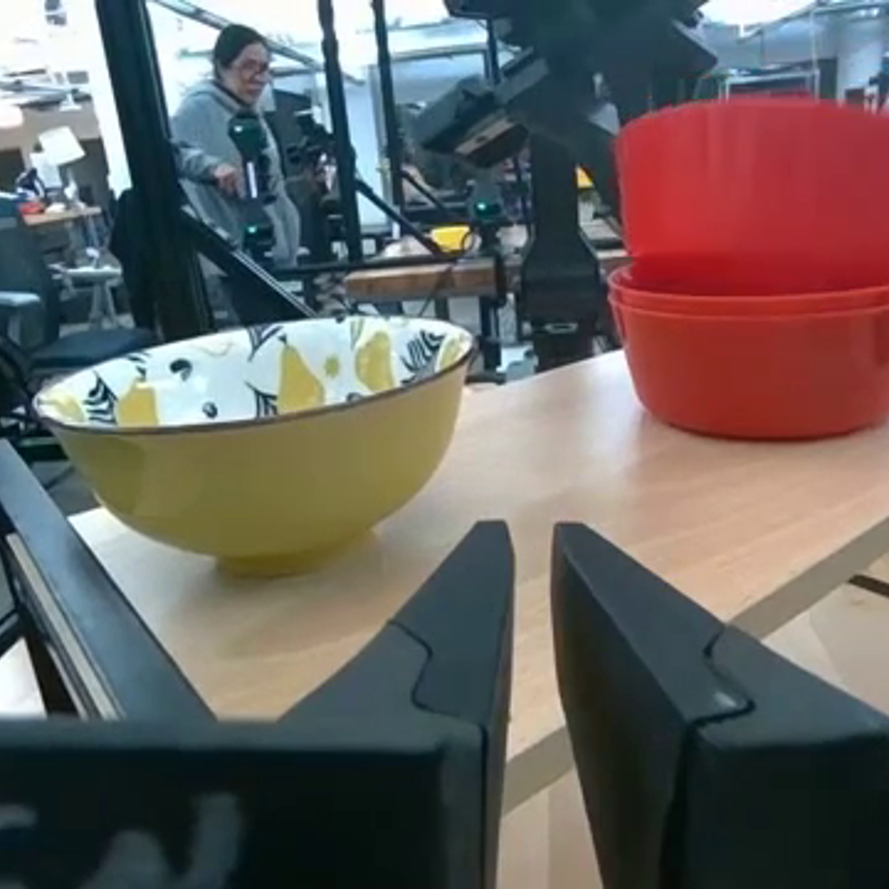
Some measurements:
Which sideways direction is away from the red bowl @ (759,176) for the gripper, left or right? left
Determine whether the patterned bowl @ (253,435) is down or up from the red bowl @ (759,176) in the image. down
I'm trying to figure out the layout here. Is the patterned bowl @ (253,435) on the left or the right of the red bowl @ (759,176) in the photo? left
If the gripper moves 0.28 metres straight forward, do its fingertips overshoot the position level with the red bowl @ (759,176)? Answer yes or no. yes
